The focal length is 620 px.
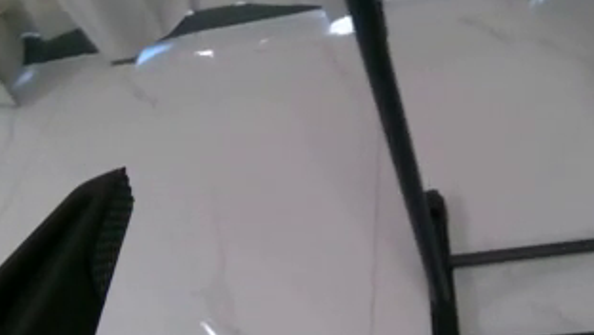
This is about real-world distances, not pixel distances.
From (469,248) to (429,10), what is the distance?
603 millimetres

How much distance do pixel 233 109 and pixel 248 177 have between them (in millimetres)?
205

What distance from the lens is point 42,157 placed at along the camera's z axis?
138.7 centimetres

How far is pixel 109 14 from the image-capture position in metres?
1.417

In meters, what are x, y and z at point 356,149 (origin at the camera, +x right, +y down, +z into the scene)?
(0.110, -0.031, 1.127)

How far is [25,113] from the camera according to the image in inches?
59.81

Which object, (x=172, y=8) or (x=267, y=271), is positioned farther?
(x=172, y=8)

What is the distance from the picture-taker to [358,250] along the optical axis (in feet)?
3.208

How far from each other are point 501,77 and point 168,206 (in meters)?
0.662

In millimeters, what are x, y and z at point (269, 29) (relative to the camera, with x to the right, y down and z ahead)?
(-61, -315, 1448)

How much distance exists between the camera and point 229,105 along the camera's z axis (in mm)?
1315

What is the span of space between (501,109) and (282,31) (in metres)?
0.559

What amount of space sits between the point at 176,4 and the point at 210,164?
0.477 meters

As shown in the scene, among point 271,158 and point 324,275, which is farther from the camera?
point 271,158

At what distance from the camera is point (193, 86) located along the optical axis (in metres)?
1.394

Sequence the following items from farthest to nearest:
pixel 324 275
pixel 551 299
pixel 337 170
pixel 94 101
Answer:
pixel 94 101
pixel 337 170
pixel 324 275
pixel 551 299

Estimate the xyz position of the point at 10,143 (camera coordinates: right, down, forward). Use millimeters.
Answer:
(-659, -53, 1455)

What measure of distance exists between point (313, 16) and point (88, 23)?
1.659 feet

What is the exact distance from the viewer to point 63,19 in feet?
5.129

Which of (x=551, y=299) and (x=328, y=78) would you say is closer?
(x=551, y=299)

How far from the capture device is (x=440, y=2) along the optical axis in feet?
4.355

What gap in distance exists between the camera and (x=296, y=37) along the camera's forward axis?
1.403 m

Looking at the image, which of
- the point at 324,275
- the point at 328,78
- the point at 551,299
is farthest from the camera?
the point at 328,78
